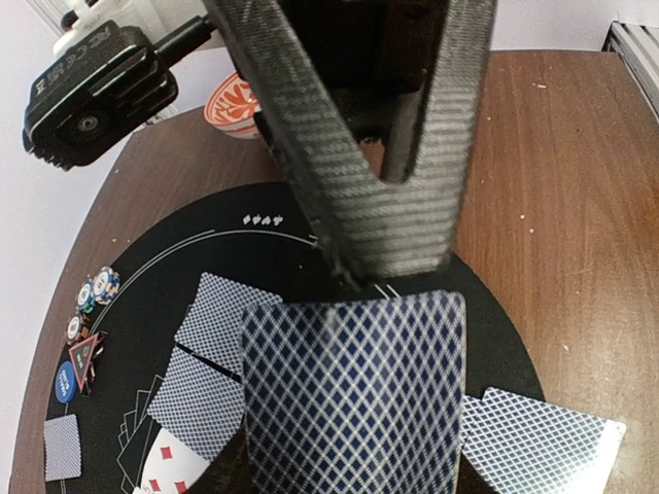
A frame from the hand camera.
How much more depth does the spot at pixel x=247, y=106 have than the spot at pixel x=303, y=230 (centimeters)? 7.7 centimeters
Could you estimate how far the spot at pixel x=146, y=240 is from the camera (centimeters)? 33.1 centimeters
Which object lies further away from the lens, the spot at pixel x=497, y=326 or the spot at pixel x=67, y=178? the spot at pixel x=67, y=178
How far into the scene is the spot at pixel x=587, y=262, counting from the camera (centimeters)? 17.5 centimeters
